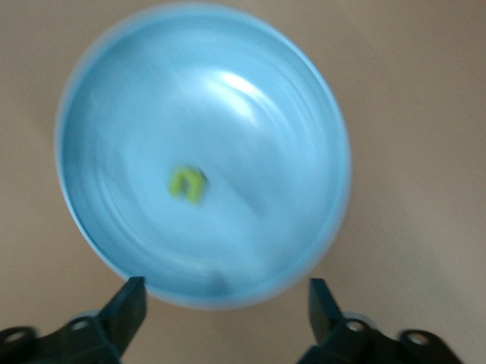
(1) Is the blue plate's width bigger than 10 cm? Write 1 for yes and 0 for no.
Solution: 1
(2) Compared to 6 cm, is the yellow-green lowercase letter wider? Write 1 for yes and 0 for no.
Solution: 0
